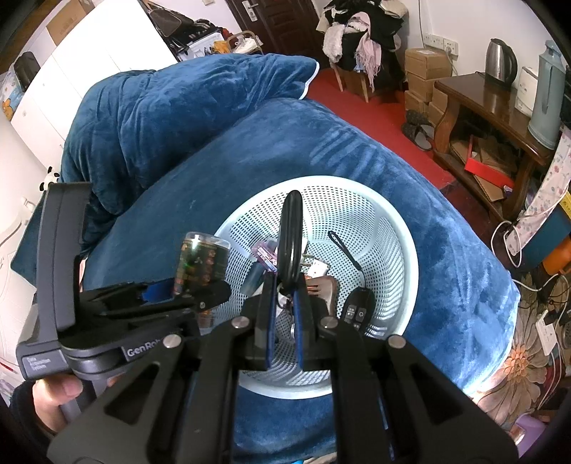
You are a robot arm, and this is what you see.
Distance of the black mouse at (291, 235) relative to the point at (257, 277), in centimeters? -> 19.6cm
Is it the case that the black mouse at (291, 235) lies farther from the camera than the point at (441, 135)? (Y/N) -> N
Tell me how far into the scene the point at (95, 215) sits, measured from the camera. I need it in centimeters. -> 66.5cm
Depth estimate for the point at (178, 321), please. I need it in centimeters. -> 10.5cm
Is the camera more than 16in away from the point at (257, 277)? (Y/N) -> N
